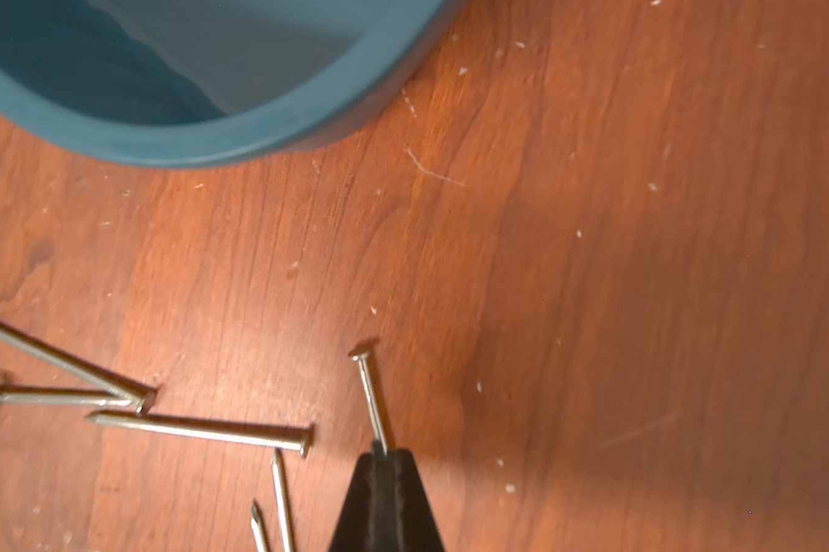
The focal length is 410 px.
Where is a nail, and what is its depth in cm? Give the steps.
Pixel: (273, 437)
Edges: (112, 426), (310, 442)
Apparent span = √((310 − 112)² + (442 − 426)²) = 199 px
Actual span ≈ 6.5 cm
Distance = focal length × actual span ÷ apparent span = 410 × 6.5 ÷ 199 = 13.4 cm
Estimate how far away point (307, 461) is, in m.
0.13
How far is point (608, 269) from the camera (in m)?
0.12
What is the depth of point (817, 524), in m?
0.12
